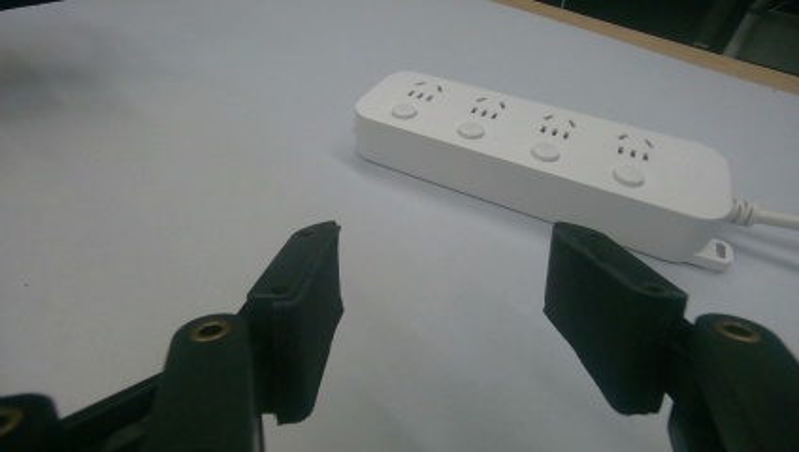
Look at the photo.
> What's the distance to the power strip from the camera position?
Approximately 20.7 centimetres.
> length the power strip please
Approximately 19.1 centimetres.
